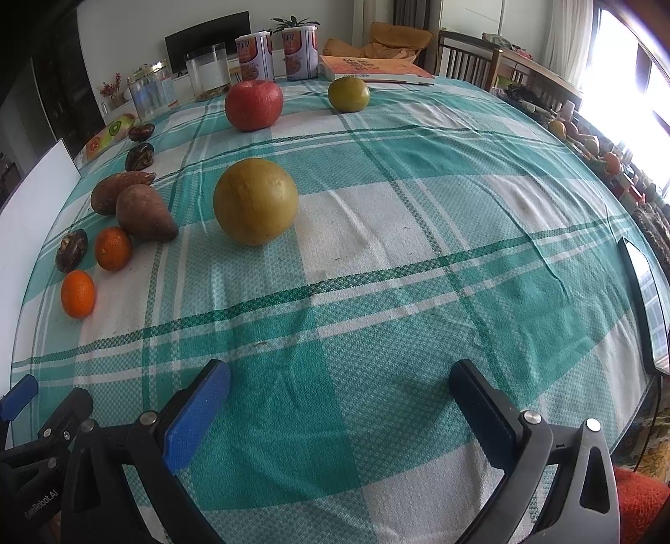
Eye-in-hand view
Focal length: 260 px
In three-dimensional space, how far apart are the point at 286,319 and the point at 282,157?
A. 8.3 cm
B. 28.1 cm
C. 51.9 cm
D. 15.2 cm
D.

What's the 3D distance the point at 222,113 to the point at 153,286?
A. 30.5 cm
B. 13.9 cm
A.

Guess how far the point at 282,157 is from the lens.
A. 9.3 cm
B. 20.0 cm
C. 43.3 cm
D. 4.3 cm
B.

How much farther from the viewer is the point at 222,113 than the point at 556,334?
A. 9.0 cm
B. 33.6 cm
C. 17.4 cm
C.

